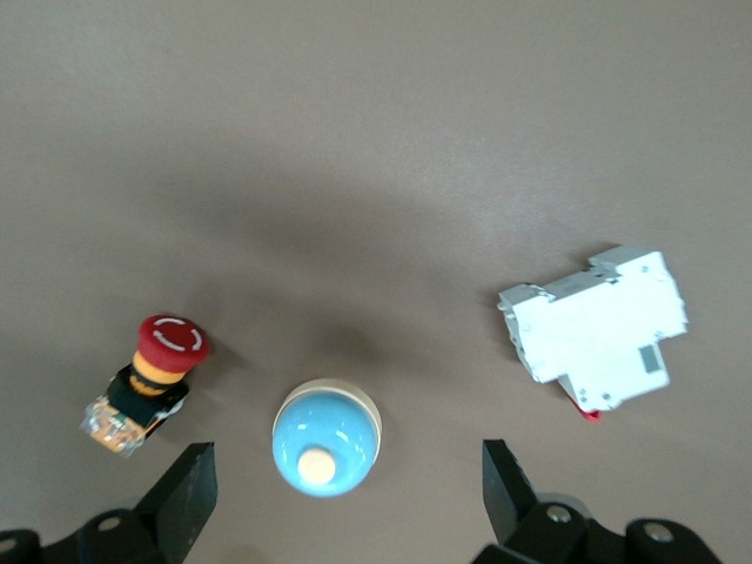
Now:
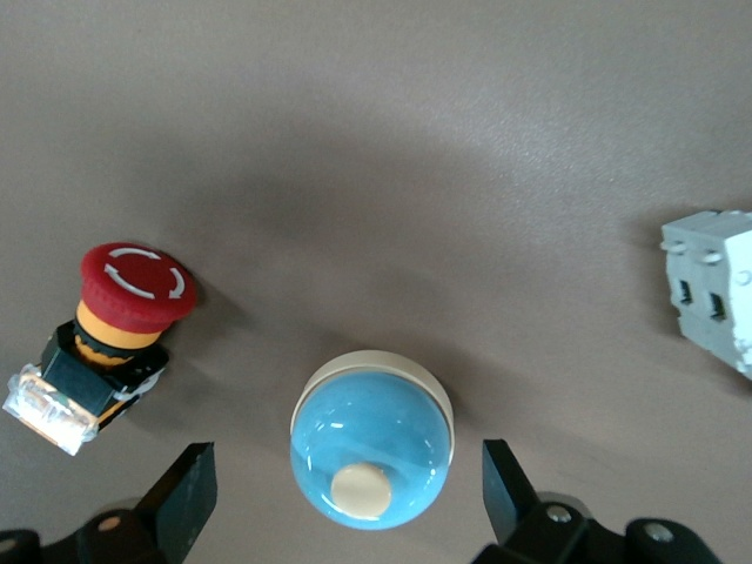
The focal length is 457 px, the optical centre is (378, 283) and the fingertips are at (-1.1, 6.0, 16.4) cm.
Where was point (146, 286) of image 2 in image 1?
[178, 342]
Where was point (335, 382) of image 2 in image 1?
[300, 400]
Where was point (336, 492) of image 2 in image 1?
[301, 470]
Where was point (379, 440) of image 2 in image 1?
[329, 435]
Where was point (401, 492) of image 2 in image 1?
[343, 469]
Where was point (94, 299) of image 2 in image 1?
[145, 351]
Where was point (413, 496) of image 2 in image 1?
[351, 471]
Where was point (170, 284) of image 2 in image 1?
[193, 341]
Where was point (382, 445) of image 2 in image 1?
[331, 439]
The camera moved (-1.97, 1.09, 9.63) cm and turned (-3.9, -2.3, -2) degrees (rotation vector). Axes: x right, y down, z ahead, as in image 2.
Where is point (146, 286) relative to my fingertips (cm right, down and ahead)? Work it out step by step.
In image 1: (178, 342)
Lens distortion: small
With the camera's turn undone = (178, 342) rotated by (3.9, 2.3, 2) degrees = (199, 303)
Parallax in x = 199 − 146 = 53 px
Pixels from centre = 199 − 378 = -179 px
Depth = (focal length × move right − pixels from centre × move ahead) ÷ parallax = (457 × (-1.97) − (-179) × 9.63) ÷ 53 = (-900.29 − (-1723.77)) ÷ 53 = 823.48 ÷ 53 = 15.5 cm
Right of the camera = (x − centre x) × depth ÷ focal length = (146 − 378) × 15.5 ÷ 457 = -7.9 cm
Down from the camera = (y − centre y) × depth ÷ focal length = (286 − 283) × 15.5 ÷ 457 = 0.1 cm
Offset = (right, down, depth) − fingertips = (-7.9, 0.1, 15.5) − (-1.1, 6.0, 16.4) = (-6.8, -5.9, -0.9) cm
Between the fingers? no
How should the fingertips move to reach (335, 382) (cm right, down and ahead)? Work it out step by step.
In image 1: (300, 400)
Lens distortion: small
With the camera's turn undone = (300, 400) rotated by (3.9, 2.3, 2) degrees = (316, 364)
Parallax in x = 316 − 335 = -19 px
Pixels from centre = 316 − 378 = -62 px
Depth = (focal length × move right − pixels from centre × move ahead) ÷ parallax = (457 × (-1.97) − (-62) × 9.63) ÷ (-19) = (-900.29 − (-597.06)) ÷ (-19) = -303.23 ÷ (-19) = 16.0 cm
Right of the camera = (x − centre x) × depth ÷ focal length = (335 − 378) × 16.0 ÷ 457 = -1.5 cm
Down from the camera = (y − centre y) × depth ÷ focal length = (382 − 283) × 16.0 ÷ 457 = 3.5 cm
Offset = (right, down, depth) − fingertips = (-1.5, 3.5, 16.0) − (-1.1, 6.0, 16.4) = (-0.4, -2.5, -0.4) cm
Between the fingers? no
